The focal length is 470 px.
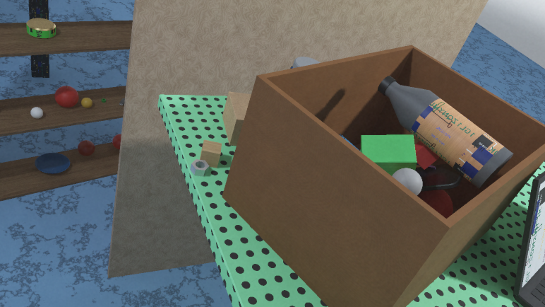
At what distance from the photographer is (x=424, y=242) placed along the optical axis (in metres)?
0.489

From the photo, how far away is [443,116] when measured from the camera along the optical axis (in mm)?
677

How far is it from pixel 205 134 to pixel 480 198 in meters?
0.493

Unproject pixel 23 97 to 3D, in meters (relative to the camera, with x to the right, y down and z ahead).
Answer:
(-0.919, -0.205, 1.725)

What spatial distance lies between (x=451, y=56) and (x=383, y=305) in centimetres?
117.9

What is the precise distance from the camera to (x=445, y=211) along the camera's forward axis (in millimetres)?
742

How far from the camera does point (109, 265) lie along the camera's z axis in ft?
5.058

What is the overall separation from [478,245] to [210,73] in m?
0.750

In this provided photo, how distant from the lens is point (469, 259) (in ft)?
2.551

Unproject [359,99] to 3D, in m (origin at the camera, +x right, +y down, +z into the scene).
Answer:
(0.157, -0.097, 0.839)

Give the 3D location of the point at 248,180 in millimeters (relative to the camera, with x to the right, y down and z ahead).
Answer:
(-35, 38, 674)

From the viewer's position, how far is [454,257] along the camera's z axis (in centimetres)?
70.5

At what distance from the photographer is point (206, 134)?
85.0cm

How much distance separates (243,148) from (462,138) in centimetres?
31.1

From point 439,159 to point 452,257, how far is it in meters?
0.240

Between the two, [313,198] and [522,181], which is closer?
[313,198]

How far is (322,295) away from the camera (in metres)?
0.625

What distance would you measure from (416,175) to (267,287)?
24.4 centimetres

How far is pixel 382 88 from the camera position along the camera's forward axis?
74.2 cm
